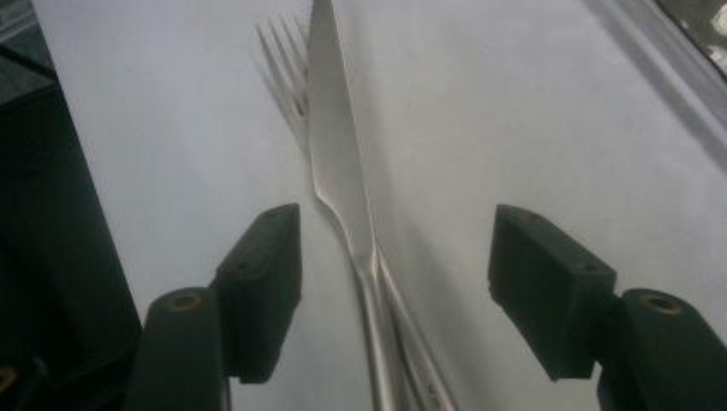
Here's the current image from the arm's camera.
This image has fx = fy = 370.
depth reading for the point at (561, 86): 16 cm.
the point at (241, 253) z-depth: 8 cm.
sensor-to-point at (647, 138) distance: 15 cm.
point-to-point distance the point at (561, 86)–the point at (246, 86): 14 cm.
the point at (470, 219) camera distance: 15 cm.
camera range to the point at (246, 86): 17 cm.
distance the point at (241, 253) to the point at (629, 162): 16 cm.
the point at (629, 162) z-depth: 15 cm.
